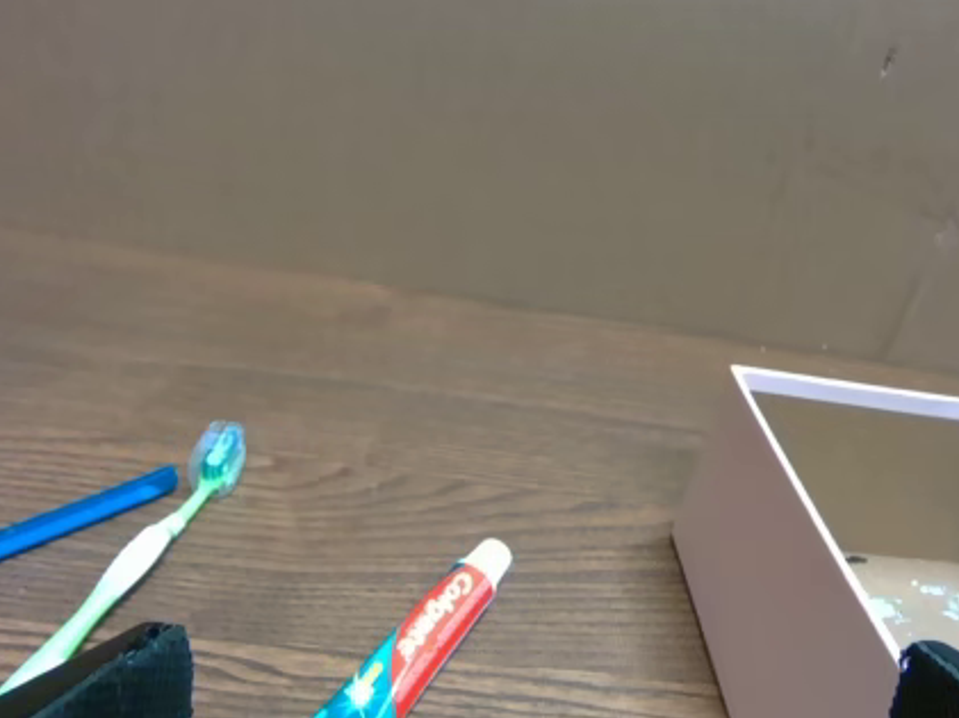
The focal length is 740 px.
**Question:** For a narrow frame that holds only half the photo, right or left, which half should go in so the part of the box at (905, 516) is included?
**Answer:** Right.

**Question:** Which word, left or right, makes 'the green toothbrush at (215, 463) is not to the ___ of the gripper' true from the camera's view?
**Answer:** Right.

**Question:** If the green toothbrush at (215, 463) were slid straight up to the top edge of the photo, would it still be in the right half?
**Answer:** No.

